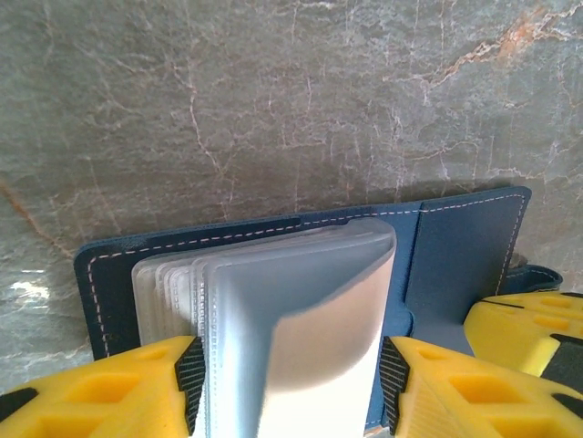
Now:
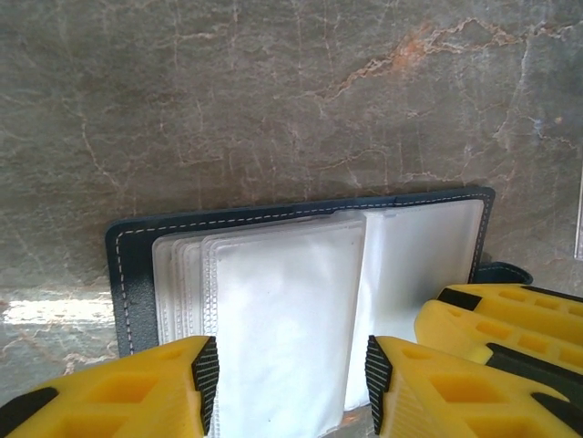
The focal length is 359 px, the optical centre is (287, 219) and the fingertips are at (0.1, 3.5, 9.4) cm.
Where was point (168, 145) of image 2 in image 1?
[274, 125]
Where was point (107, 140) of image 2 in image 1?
[214, 116]
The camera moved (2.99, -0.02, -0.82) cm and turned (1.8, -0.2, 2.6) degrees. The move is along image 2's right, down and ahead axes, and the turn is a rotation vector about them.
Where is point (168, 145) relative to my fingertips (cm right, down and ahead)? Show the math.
In image 1: (274, 125)
Lens distortion: small
Corrected for the turn = (274, 125) rotated by (-1.8, 0.2, -2.6) degrees = (271, 138)
Disparity in x = 271 − 168 = 103 px
Pixels from centre = 271 − 287 = -16 px
Depth = (focal length × move right − pixels from centre × move ahead) / disparity = (359 × 2.99 − (-16) × (-0.82)) / 103 = (1073.41 − 13.12) / 103 = 1060.29 / 103 = 10.3 cm
Right of the camera = (x − centre x) × depth / focal length = (168 − 287) × 10.3 / 359 = -3.4 cm
Down from the camera = (y − centre y) × depth / focal length = (145 − 219) × 10.3 / 359 = -2.1 cm
Offset = (right, down, depth) − fingertips = (-3.4, -2.1, 10.3) − (0.1, 3.5, 9.4) = (-3.5, -5.6, 0.9) cm
Between the fingers? no
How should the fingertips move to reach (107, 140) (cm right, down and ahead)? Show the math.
In image 1: (214, 116)
Lens distortion: small
Corrected for the turn = (214, 116) rotated by (-1.8, 0.2, -2.6) degrees = (212, 132)
Disparity in x = 212 − 107 = 105 px
Pixels from centre = 212 − 287 = -75 px
Depth = (focal length × move right − pixels from centre × move ahead) / disparity = (359 × 2.99 − (-75) × (-0.82)) / 105 = (1073.41 − 61.5) / 105 = 1011.91 / 105 = 9.6 cm
Right of the camera = (x − centre x) × depth / focal length = (107 − 287) × 9.6 / 359 = -4.8 cm
Down from the camera = (y − centre y) × depth / focal length = (140 − 219) × 9.6 / 359 = -2.1 cm
Offset = (right, down, depth) − fingertips = (-4.8, -2.1, 9.6) − (0.1, 3.5, 9.4) = (-4.9, -5.6, 0.2) cm
Between the fingers? no
